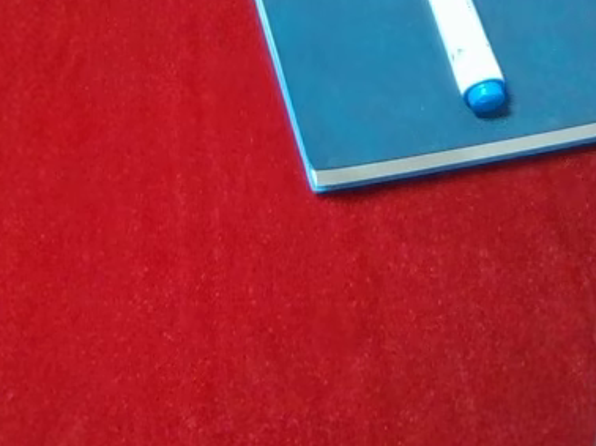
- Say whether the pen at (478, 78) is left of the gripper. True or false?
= false
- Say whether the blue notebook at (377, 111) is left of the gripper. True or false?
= false
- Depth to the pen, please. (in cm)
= 37.5
